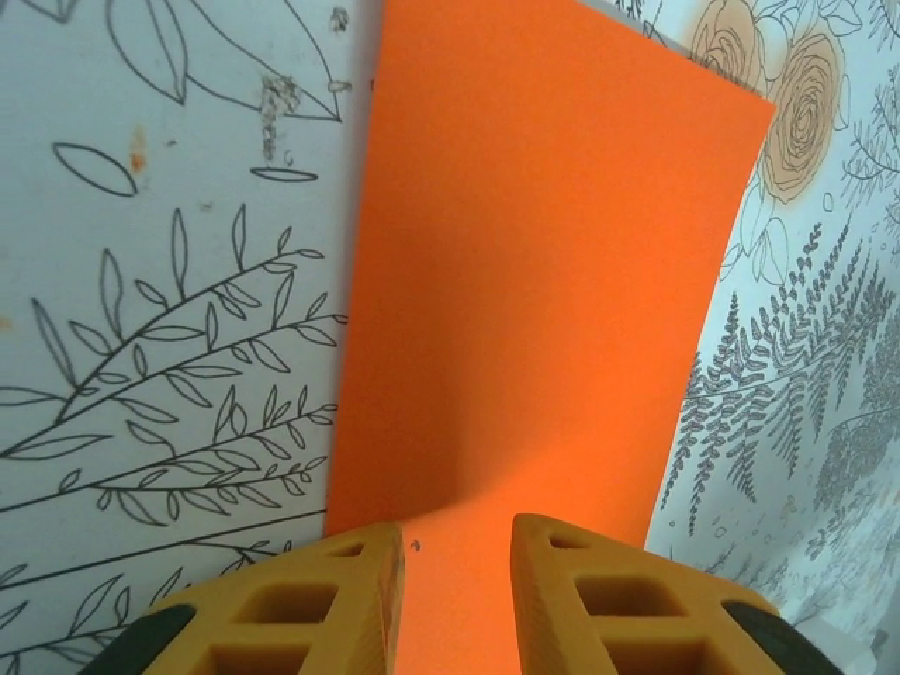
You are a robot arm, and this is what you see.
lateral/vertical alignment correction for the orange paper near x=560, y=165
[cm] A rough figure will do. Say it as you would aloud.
Two centimetres to the right, six centimetres up
